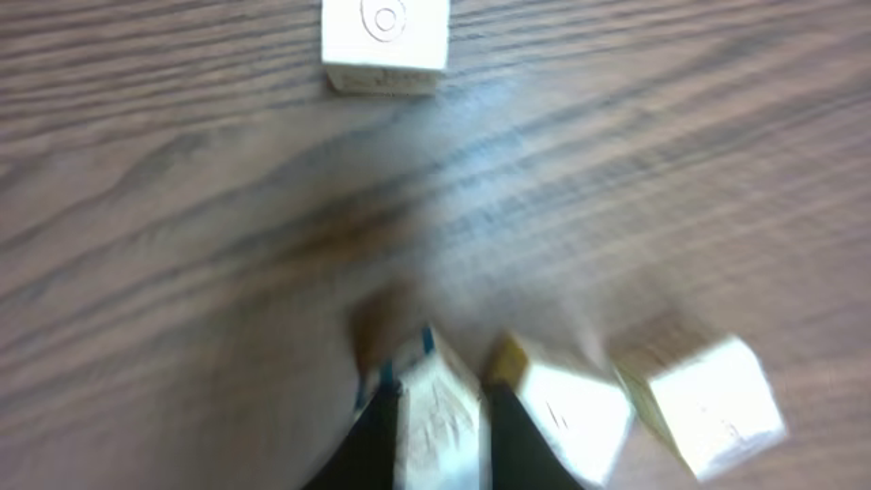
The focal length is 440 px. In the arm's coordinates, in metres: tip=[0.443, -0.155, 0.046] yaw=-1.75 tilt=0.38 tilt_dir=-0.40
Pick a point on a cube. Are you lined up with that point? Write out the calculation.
Cube: at (690, 372)
Spot straight below the gripper: (424, 361)
Offset right in the image ≈ 0.075 m
Offset up in the image ≈ -0.004 m
Image right, in the arm's axes = (cos(yaw), sin(yaw)) = (cos(-1.75), sin(-1.75)) = (-0.178, -0.984)
Image up, in the arm's axes = (-sin(yaw), cos(yaw)) = (0.984, -0.178)
Move = offset right * image right + offset up * image up = 0.075 * (-0.178, -0.984) + (-0.004) * (0.984, -0.178) = (-0.017, -0.073) m
New position = tip + move = (0.443, -0.155) + (-0.017, -0.073) = (0.426, -0.228) m
Length of the move = sqrt((-0.017)^2 + (-0.073)^2) = 0.075 m
Lined up (within 0.02 m)? 0.075 >= 0.02, so no
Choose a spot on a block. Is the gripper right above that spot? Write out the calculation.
Block: at (385, 34)
Spot straight below the gripper: (424, 361)
Offset right in the image ≈ -0.010 m
Offset up in the image ≈ 0.084 m
Image right, in the arm's axes = (cos(yaw), sin(yaw)) = (cos(-1.75), sin(-1.75)) = (-0.178, -0.984)
Image up, in the arm's axes = (-sin(yaw), cos(yaw)) = (0.984, -0.178)
Move = offset right * image right + offset up * image up = -0.010 * (-0.178, -0.984) + 0.084 * (0.984, -0.178) = (0.084, -0.005) m
New position = tip + move = (0.443, -0.155) + (0.084, -0.005) = (0.527, -0.160) m
Length of the move = sqrt(0.084^2 + (-0.005)^2) = 0.084 m
Lined up (within 0.02 m)? 0.084 >= 0.02, so no
